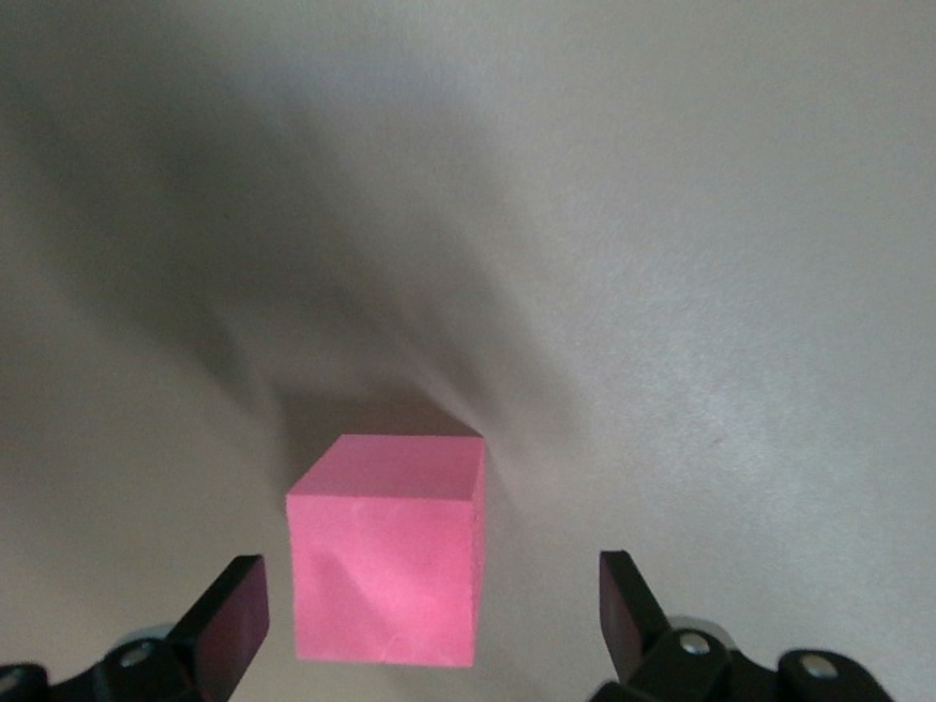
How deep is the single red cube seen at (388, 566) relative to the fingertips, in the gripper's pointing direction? 0.014 m or so.
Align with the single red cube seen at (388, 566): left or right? Pretty sure it's left.
